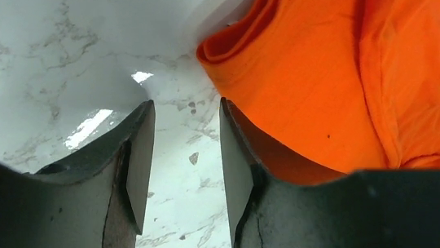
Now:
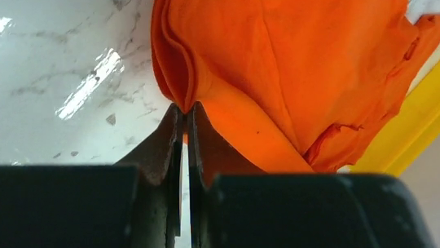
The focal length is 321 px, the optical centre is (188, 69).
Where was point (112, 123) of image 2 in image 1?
[194, 162]
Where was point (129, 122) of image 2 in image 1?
[209, 162]
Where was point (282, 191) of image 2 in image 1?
on the gripper
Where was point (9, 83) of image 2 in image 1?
[111, 110]
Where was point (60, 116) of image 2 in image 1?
hidden
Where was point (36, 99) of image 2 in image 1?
hidden
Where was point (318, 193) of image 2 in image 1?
on the gripper
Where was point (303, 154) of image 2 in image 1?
hidden
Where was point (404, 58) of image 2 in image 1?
out of view
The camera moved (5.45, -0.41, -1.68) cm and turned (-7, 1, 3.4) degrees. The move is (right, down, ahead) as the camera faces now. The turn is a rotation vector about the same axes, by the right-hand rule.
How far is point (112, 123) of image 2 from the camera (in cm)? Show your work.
Match in image 1: (194, 162)
Lens distortion: small
With the camera's turn undone = (194, 162) rotated by (7, -1, -3.4) degrees = (193, 120)
Disparity in x = 193 - 112 = 81 px
Pixels from centre = 193 - 188 = 5 px
Depth = (focal length * move right - pixels from centre * move ahead) / disparity = (321 * 5.45 - 5 * (-1.68)) / 81 = (1749.45 - (-8.4)) / 81 = 1757.85 / 81 = 21.7 cm
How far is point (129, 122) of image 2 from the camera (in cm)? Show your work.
Match in image 1: (209, 162)
Lens distortion: small
With the camera's turn undone = (209, 162) rotated by (7, -1, -3.4) degrees = (207, 119)
Disparity in x = 207 - 129 = 78 px
Pixels from centre = 207 - 188 = 19 px
Depth = (focal length * move right - pixels from centre * move ahead) / disparity = (321 * 5.45 - 19 * (-1.68)) / 78 = (1749.45 - (-31.92)) / 78 = 1781.37 / 78 = 22.8 cm
